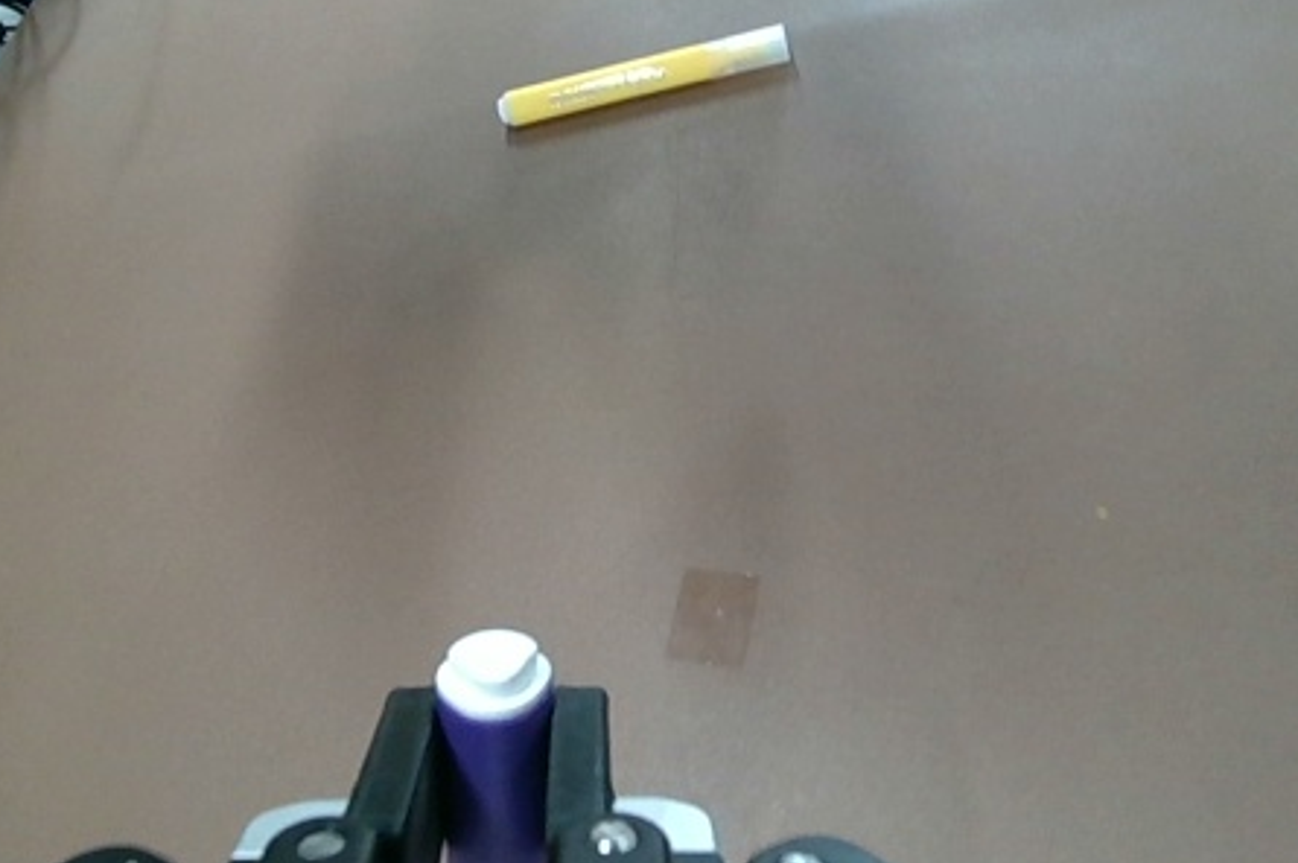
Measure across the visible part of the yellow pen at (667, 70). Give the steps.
Real size ≈ 13.1 cm
Opposite edges: (500, 111), (787, 42)
Size in pixels = sqrt((787 - 500)^2 + (111 - 42)^2) = 295 px
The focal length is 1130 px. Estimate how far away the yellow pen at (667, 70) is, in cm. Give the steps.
Distance from the camera = focal length * real size / size in pixels = 1130 * 13.1 / 295 = 50.2 cm
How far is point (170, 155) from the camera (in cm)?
59.9
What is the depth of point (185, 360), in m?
0.488
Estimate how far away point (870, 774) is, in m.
0.293
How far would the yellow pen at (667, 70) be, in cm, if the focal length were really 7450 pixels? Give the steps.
Distance from the camera = focal length * real size / size in pixels = 7450 * 13.1 / 295 = 330.8 cm
